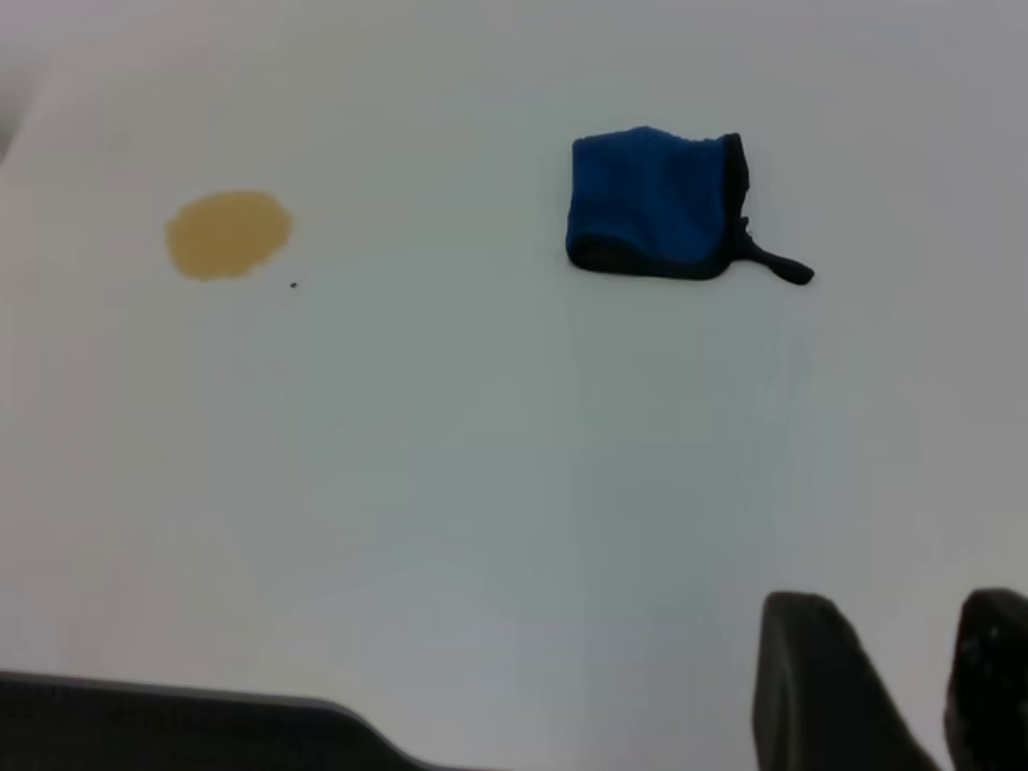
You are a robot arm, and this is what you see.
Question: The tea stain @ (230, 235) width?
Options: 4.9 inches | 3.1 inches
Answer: 3.1 inches

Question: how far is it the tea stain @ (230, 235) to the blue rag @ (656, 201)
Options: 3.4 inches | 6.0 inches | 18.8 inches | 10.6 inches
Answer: 10.6 inches

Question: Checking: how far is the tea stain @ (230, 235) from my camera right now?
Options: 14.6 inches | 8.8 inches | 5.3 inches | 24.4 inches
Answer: 24.4 inches

